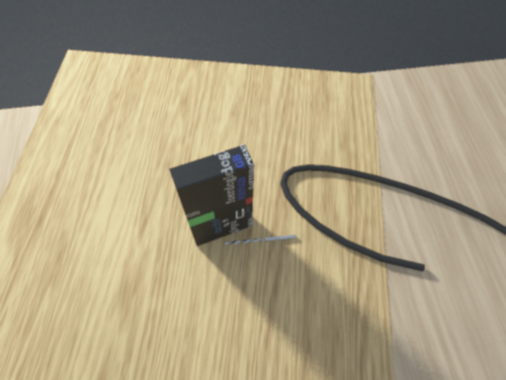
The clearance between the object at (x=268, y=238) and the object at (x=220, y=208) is 5 mm.
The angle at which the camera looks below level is 63°.
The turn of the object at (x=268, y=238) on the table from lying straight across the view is 6°.
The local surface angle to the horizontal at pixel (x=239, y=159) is 0°.
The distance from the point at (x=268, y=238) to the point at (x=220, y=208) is 64 mm.
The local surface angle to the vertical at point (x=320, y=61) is 90°.
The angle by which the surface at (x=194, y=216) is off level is 90°.
